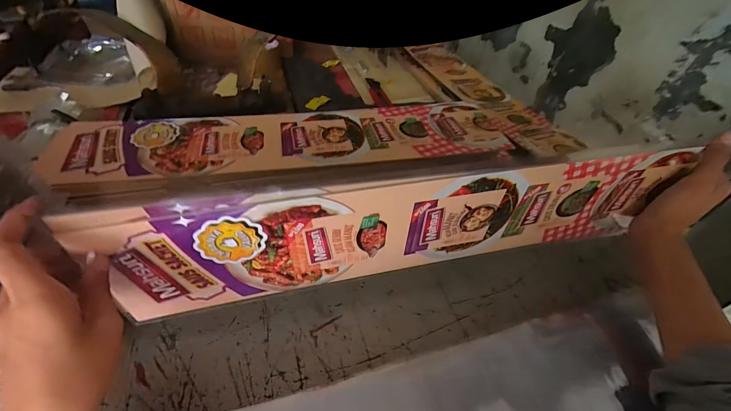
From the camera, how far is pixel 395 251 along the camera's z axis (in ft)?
1.064

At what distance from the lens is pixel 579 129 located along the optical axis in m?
1.010

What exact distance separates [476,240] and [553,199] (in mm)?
85

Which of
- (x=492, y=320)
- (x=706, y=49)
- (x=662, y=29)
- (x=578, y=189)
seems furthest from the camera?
(x=662, y=29)

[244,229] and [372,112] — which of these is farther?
[372,112]

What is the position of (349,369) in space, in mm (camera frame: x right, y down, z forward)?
(-15, 155, 311)

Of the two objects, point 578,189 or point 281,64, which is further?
point 281,64

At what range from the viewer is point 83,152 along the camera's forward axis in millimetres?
378

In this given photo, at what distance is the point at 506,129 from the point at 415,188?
362 millimetres

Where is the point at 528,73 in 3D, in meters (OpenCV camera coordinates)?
(0.588, -0.476, 1.186)

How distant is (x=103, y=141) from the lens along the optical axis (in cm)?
39.3

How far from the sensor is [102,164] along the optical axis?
0.364m

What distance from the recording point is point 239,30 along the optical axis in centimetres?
72.0

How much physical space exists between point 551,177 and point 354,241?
189 mm

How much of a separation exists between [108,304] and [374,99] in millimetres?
534

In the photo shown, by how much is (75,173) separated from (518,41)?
136.3cm

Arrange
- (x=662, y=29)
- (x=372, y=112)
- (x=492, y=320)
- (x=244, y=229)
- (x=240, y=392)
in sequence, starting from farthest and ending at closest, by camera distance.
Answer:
(x=662, y=29) > (x=372, y=112) > (x=492, y=320) > (x=240, y=392) > (x=244, y=229)

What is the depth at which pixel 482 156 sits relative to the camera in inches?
16.20

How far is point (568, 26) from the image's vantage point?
103.9 cm

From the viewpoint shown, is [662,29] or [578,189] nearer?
[578,189]

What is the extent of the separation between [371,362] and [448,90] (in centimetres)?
54.5

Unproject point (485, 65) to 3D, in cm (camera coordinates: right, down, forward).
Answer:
(50.0, -58.6, 137.6)

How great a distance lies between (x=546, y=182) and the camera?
11.97 inches
